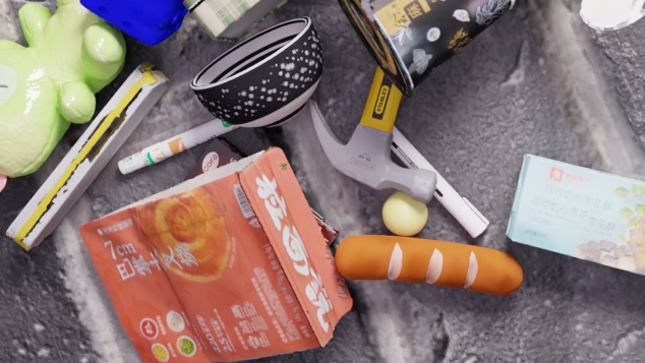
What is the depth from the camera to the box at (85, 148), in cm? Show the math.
Edges: (158, 70), (19, 246)
True size across the view ~ 21.1 cm
Apparent size = sqrt((158 - 19)**2 + (246 - 70)**2) = 224 px
Focal length ~ 930 px
Depth = focal length * true size / apparent size = 930 * 21.1 / 224 = 87.6 cm
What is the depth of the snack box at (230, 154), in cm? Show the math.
Edges: (193, 164), (338, 232)
True size across the view ~ 14.7 cm
Apparent size = sqrt((338 - 193)**2 + (232 - 164)**2) = 160 px
Depth = focal length * true size / apparent size = 930 * 14.7 / 160 = 85.4 cm
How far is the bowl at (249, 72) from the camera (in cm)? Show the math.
Edges: (197, 99), (319, 38)
True size across the view ~ 12.1 cm
Apparent size = sqrt((319 - 197)**2 + (99 - 38)**2) = 136 px
Depth = focal length * true size / apparent size = 930 * 12.1 / 136 = 82.7 cm
